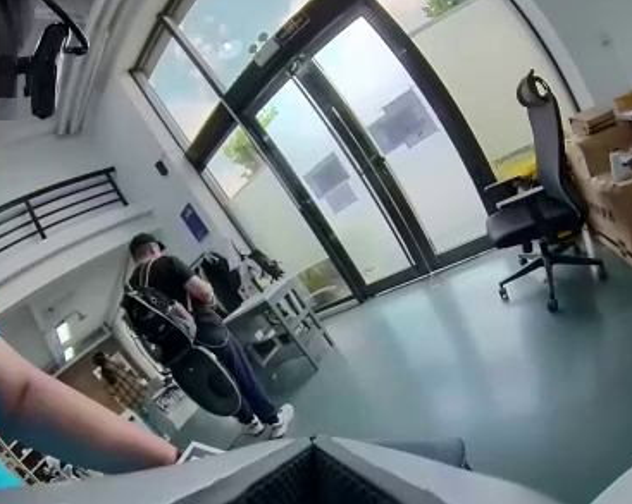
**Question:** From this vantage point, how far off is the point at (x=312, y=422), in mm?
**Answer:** Estimated at 1494 millimetres.

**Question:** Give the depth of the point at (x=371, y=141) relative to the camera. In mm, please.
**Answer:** 2387 millimetres or so.

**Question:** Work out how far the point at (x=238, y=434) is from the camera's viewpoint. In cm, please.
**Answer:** 182 centimetres from the camera.

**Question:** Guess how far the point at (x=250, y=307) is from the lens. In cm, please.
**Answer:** The camera is 220 centimetres from the point at (x=250, y=307).

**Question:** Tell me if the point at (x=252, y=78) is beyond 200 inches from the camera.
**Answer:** no

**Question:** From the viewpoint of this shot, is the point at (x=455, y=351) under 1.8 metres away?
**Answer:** yes

